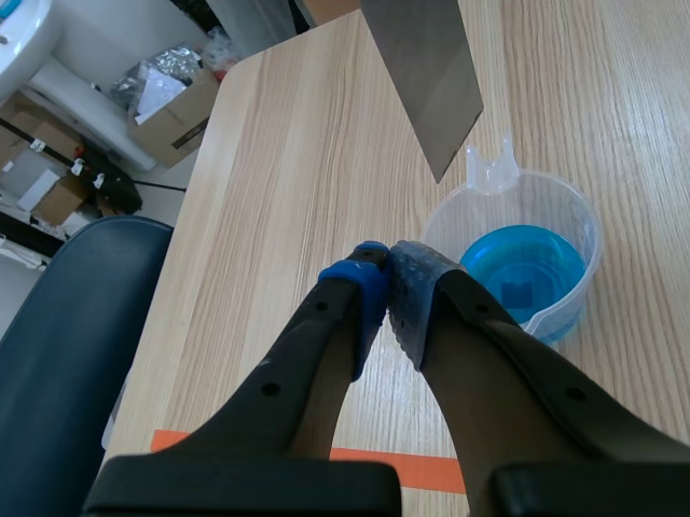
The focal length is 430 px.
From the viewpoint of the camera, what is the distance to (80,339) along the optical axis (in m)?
0.473

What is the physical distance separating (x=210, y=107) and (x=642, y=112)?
1.961m

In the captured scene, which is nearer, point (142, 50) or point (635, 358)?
point (635, 358)

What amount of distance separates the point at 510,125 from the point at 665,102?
0.352 feet

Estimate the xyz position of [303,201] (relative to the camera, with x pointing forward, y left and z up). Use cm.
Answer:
(43.5, 4.6, 6.6)

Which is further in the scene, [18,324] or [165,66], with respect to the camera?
[165,66]

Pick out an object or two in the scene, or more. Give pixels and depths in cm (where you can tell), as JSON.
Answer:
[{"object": "blue beaker", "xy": [524, 264]}, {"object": "plate", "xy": [427, 75], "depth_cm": 14.6}]

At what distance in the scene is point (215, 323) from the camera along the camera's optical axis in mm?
418

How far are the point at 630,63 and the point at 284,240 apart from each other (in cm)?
33.1

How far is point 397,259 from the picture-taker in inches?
4.83

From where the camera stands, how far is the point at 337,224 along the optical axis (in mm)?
400

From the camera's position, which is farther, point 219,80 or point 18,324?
point 219,80

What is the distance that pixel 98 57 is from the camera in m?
1.925

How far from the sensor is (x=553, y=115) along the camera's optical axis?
1.125 feet

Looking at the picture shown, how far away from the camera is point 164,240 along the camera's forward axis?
0.514m

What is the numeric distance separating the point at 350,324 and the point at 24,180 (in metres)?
2.439

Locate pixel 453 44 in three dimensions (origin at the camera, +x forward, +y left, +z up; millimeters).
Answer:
(153, -38, 81)

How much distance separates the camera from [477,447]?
8.7 centimetres
